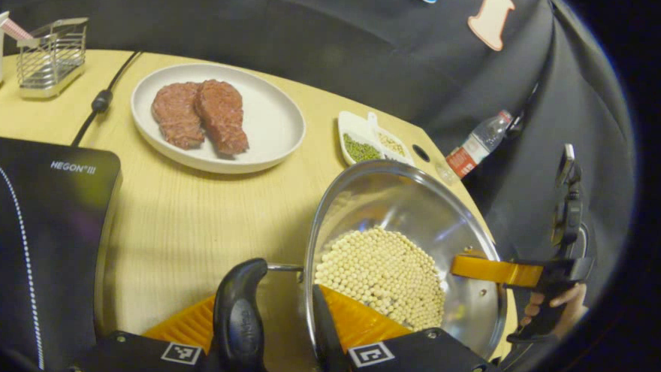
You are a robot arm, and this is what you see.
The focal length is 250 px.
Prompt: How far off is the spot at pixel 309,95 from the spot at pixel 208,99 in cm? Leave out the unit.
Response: 26.1

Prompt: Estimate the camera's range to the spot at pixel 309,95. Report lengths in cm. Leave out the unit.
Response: 44.0

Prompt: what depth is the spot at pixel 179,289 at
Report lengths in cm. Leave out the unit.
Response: 12.5

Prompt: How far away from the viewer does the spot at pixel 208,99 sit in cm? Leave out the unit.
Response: 21.5

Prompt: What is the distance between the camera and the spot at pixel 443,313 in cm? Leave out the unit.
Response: 22.9

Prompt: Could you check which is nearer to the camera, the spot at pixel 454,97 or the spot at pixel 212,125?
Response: spot at pixel 212,125

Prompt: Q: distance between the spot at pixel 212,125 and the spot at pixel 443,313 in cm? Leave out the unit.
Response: 35.2

